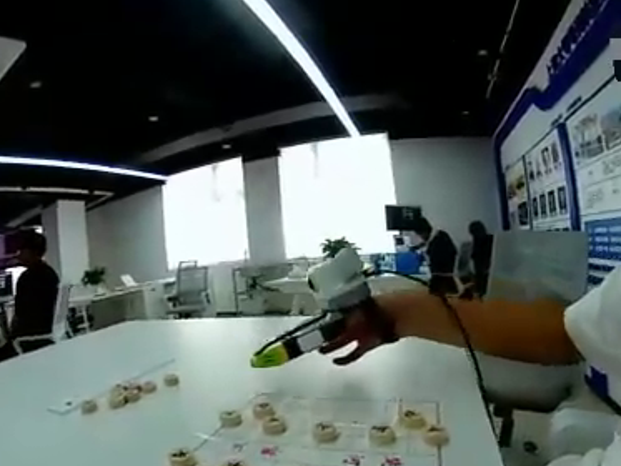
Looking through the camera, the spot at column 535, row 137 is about 112.6 in away.
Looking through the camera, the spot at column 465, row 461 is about 9.8 in away.
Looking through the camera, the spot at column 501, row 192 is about 166.8 in away.
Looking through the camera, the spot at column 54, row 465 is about 9.7 in away.
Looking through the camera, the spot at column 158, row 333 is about 37.4 in away.
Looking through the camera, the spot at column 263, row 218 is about 210.5 in away.
